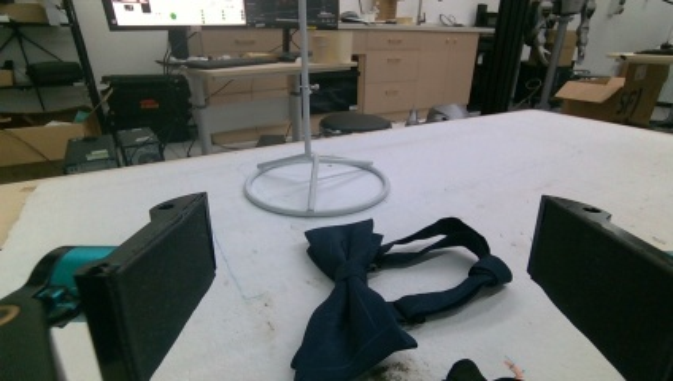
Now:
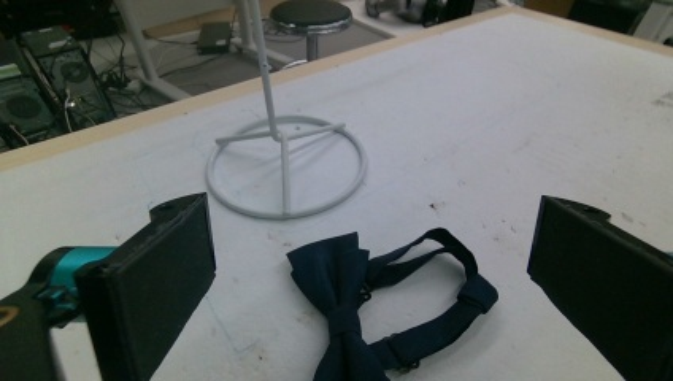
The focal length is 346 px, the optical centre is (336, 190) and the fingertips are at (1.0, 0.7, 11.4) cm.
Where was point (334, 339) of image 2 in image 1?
[339, 283]
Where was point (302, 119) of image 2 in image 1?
[334, 159]
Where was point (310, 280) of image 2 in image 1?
[323, 249]
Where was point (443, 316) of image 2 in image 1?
[453, 288]
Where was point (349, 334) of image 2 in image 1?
[354, 277]
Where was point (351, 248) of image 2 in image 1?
[365, 231]
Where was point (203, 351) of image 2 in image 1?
[213, 295]
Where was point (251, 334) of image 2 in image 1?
[261, 287]
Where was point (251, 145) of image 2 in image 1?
[287, 172]
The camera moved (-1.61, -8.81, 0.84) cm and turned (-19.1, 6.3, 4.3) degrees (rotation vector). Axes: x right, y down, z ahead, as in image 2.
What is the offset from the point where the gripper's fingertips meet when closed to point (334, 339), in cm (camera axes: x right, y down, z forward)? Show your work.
In image 1: (339, 283)
Lens distortion: small
With the camera's turn undone = (339, 283) rotated by (19.1, -6.3, -4.3) degrees = (304, 167)
Parallax in y = 167 − 339 = -172 px
Pixels from centre = 167 − 190 = -23 px
Depth = (focal length × move down − pixels from centre × move ahead) ÷ parallax = (346 × (-8.81) − (-23) × 0.84) ÷ (-172) = (-3048.26 − (-19.32)) ÷ (-172) = -3028.94 ÷ (-172) = 17.6 cm
Right of the camera = (x − centre x) × depth ÷ focal length = (334 − 336) × 17.6 ÷ 346 = -0.1 cm
Down from the camera = (y − centre y) × depth ÷ focal length = (339 − 190) × 17.6 ÷ 346 = 7.6 cm
Offset = (right, down, depth) − fingertips = (-0.1, 7.6, 17.6) − (1.0, 0.7, 11.4) = (-1.1, 6.9, 6.2) cm
If I closed now, would that point be between the fingertips? no
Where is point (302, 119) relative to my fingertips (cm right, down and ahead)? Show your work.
In image 1: (334, 159)
Lens distortion: small
With the camera's turn undone = (334, 159) rotated by (19.1, -6.3, -4.3) degrees = (286, 35)
Parallax in y = 35 − 119 = -84 px
Pixels from centre = 35 − 190 = -155 px
Depth = (focal length × move down − pixels from centre × move ahead) ÷ parallax = (346 × (-8.81) − (-155) × 0.84) ÷ (-84) = (-3048.26 − (-130.2)) ÷ (-84) = -2918.06 ÷ (-84) = 34.7 cm
Right of the camera = (x − centre x) × depth ÷ focal length = (302 − 336) × 34.7 ÷ 346 = -3.4 cm
Down from the camera = (y − centre y) × depth ÷ focal length = (119 − 190) × 34.7 ÷ 346 = -7.1 cm
Offset = (right, down, depth) − fingertips = (-3.4, -7.1, 34.7) − (1.0, 0.7, 11.4) = (-4.4, -7.8, 23.3) cm
If I closed now, would that point be between the fingertips? no
